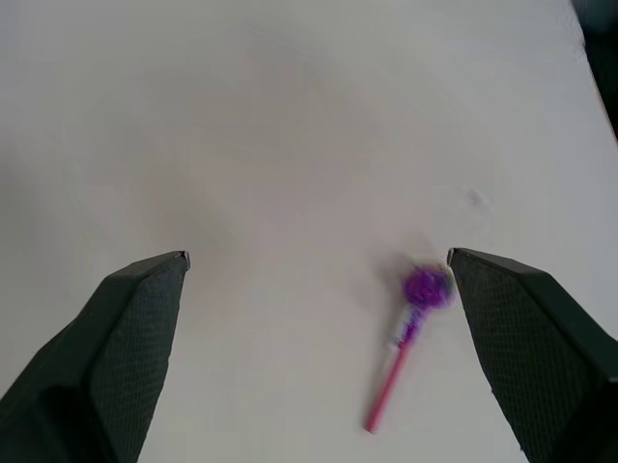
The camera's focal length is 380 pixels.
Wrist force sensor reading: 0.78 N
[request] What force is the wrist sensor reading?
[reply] The wrist force sensor reads 0.78 N.
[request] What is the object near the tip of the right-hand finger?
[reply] A pink stick with a fuzzy purple top
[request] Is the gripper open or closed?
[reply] The gripper is open, with a wide gap between its two fingers.
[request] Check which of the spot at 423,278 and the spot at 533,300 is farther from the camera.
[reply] The spot at 423,278.
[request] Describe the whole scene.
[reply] Two dark, textured gripper fingers reach in from the lower corners over a plain, pale surface. A thin pink stick with a fuzzy purple ball on its end lies near the right finger. A dark area shows beyond the edge of the surface at the top right.
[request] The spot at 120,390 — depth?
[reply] 0.063 m.
